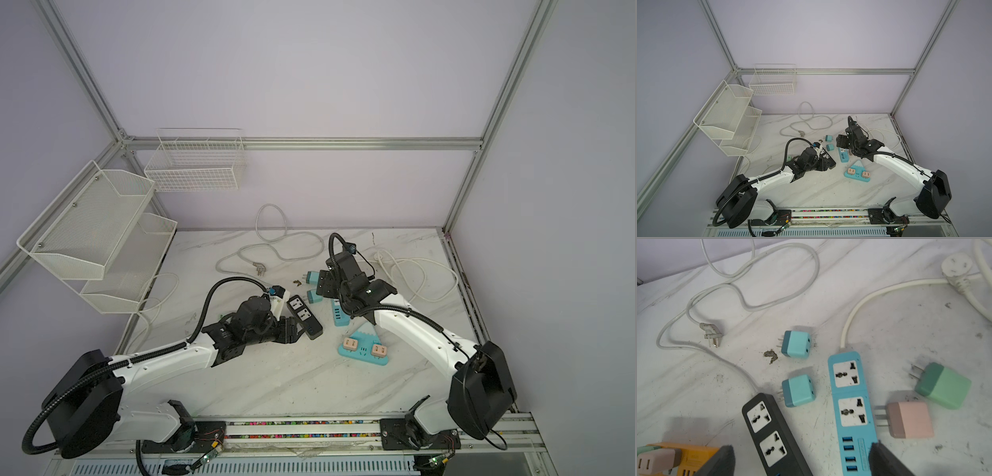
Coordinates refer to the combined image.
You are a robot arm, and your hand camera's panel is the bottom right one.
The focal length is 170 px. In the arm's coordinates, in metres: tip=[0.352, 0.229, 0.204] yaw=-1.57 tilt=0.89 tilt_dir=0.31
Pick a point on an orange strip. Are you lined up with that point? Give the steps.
Orange strip: pixel (690, 458)
Going straight down, the gripper lands at: (838, 434)
Error right in the image ≈ -0.250 m
Error up in the image ≈ -0.036 m
Image right, in the arm's axes = (cos(yaw), sin(yaw)) = (cos(-1.57), sin(-1.57)) = (0.001, -1.000)
Image up, in the arm's axes = (-sin(yaw), cos(yaw)) = (1.000, 0.001)
Move = error right × image right + error up × image up = -0.250 × (0.001, -1.000) + (-0.036) × (1.000, 0.001) = (-0.036, 0.250) m
Target = tip + move = (0.352, 0.229) + (-0.036, 0.250) = (0.316, 0.479) m
Length of the move = √((-0.036)² + 0.250²) = 0.253 m
Lined up (within 0.02 m)? 0.253 ≥ 0.02, so no
